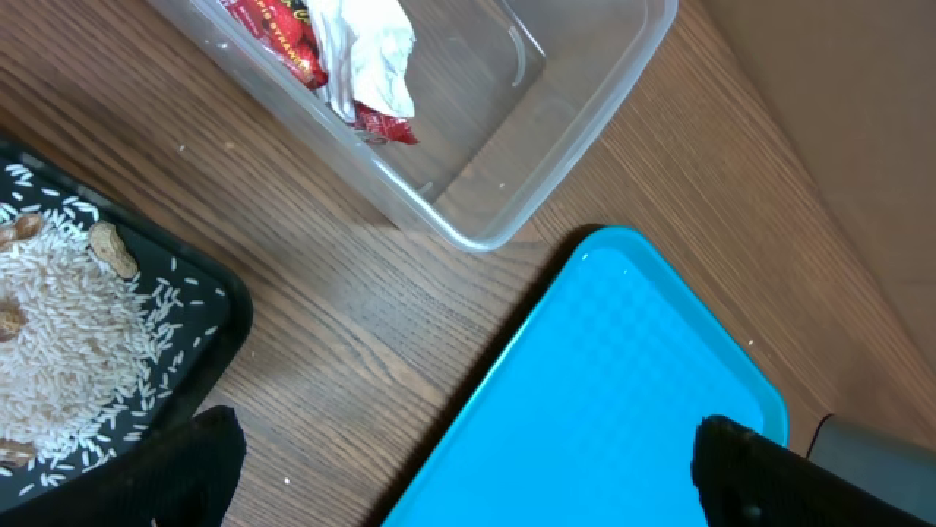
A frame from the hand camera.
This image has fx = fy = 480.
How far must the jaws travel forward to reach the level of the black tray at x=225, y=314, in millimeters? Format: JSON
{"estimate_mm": 134}
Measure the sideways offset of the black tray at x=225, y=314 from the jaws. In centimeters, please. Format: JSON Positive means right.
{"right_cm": -12.3}
